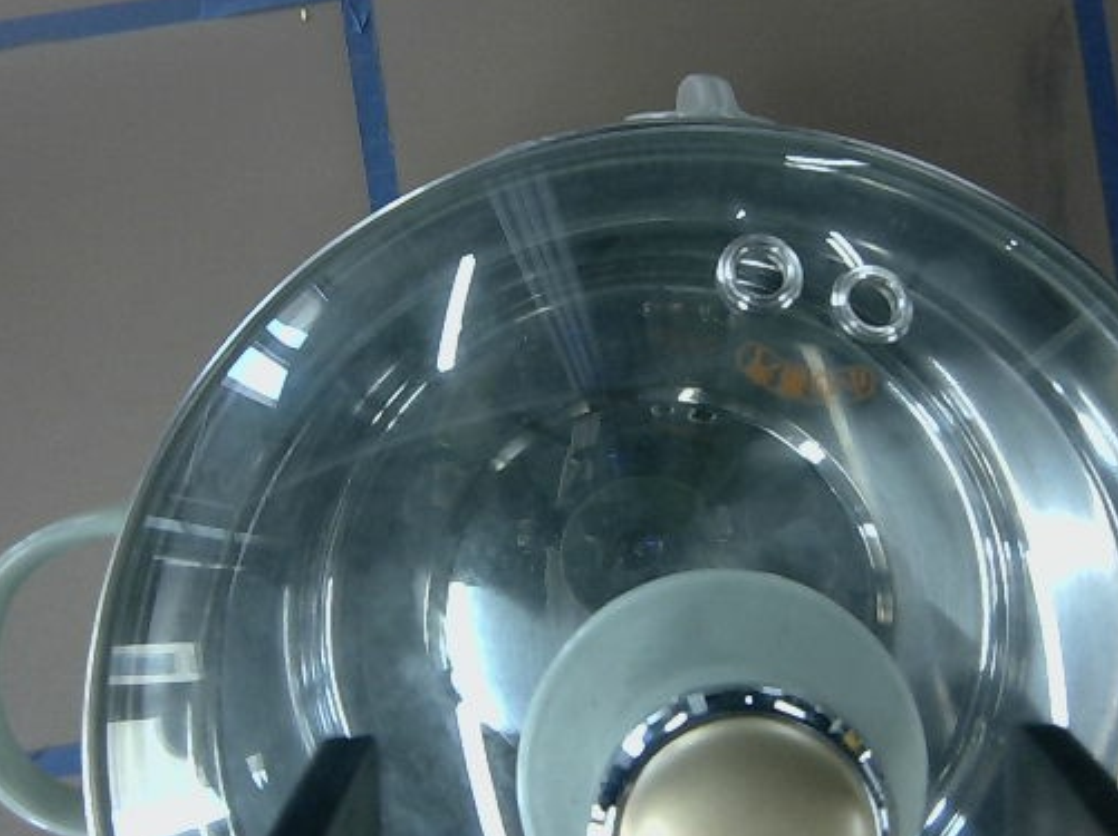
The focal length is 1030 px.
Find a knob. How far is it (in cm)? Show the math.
Pixel: (748, 828)
Edges: (617, 810), (878, 810)
Apparent size = 878 - 617 = 261 px
Physical size ~ 3.6 cm
Distance from the camera = focal length * physical size / apparent size = 1030 * 3.6 / 261 = 14.2 cm
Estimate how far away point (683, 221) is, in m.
0.219
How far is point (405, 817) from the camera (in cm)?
25.7
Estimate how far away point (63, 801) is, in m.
0.216
